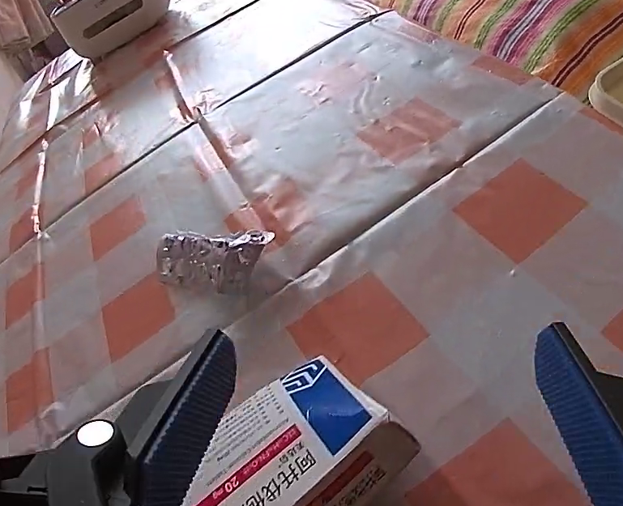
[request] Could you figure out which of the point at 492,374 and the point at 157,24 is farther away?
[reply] the point at 157,24
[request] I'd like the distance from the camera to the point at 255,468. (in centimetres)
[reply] It's about 17.4 cm away.
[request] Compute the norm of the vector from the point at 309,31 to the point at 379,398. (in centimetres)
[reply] Close to 41.5 cm.
